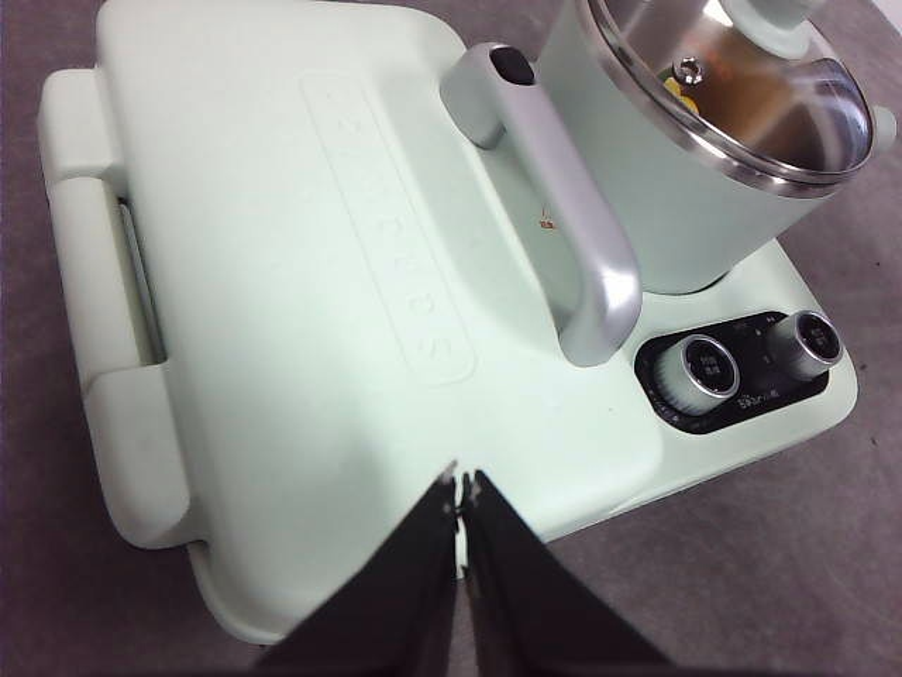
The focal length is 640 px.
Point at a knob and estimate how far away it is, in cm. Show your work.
Location: (696, 373)
Opposite edges: (663, 397), (729, 353)
Size in pixels = √((729 − 663)² + (397 − 353)²) = 79 px
Physical size ≈ 3.7 cm
Depth = focal length × physical size ÷ size in pixels = 640 × 3.7 ÷ 79 = 30.0 cm
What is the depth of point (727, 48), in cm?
27.3
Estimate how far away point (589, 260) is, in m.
0.23
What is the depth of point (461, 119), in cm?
28.3
